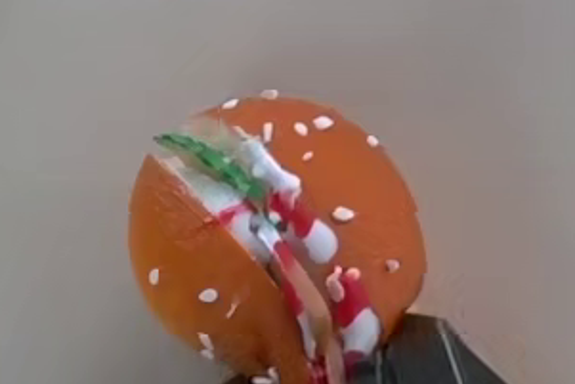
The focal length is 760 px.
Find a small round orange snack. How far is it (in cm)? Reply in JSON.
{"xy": [277, 247], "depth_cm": 8.0}
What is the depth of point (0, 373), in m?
0.107
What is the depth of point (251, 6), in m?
0.113
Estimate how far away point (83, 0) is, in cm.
11.3
